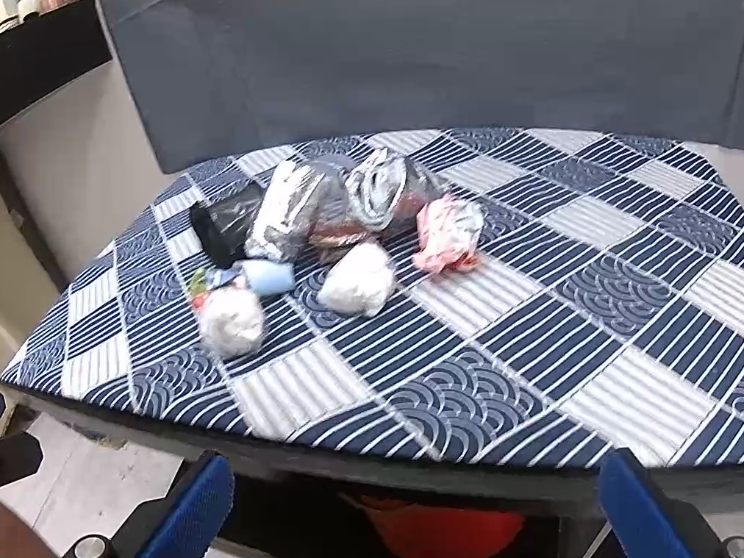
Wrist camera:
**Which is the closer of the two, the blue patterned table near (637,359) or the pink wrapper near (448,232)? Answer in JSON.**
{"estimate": "blue patterned table"}

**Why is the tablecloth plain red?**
It isn't; it's patterned in blue and white.

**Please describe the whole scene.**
A table with a curved edge is covered in a blue and white patchwork-patterned cloth. A cluster of crumpled items sits toward the left, including shiny silver packaging, a black item, white wads and a pink and white crumpled piece. A dark grey sheet hangs behind the table, and blue gripper fingers show at the bottom of the view.

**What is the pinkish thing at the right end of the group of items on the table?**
A crumpled pink and white wrapper or paper.

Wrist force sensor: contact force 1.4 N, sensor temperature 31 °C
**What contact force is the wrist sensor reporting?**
1.4 N

